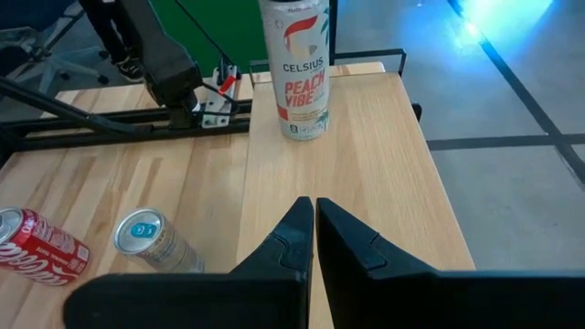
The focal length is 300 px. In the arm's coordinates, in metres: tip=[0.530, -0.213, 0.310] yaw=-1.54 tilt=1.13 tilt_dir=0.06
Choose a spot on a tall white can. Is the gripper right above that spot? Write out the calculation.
Tall white can: pixel (302, 68)
Where the gripper would land: below the image
Offset right in the image ≈ -0.003 m
Offset up in the image ≈ 0.190 m
Image right, in the arm's axes = (cos(yaw), sin(yaw)) = (cos(-1.54), sin(-1.54)) = (0.031, -1.000)
Image up, in the arm's axes = (-sin(yaw), cos(yaw)) = (1.000, 0.031)
Move = offset right · image right + offset up · image up = -0.003 · (0.031, -1.000) + 0.190 · (1.000, 0.031) = (0.190, 0.009) m
Goal = tip + move = (0.530, -0.213) + (0.190, 0.009) = (0.720, -0.204) m
Distance to move = √(0.190² + 0.009²) = 0.190 m
Lined up (within 0.02 m)? 0.190 ≥ 0.02, so no
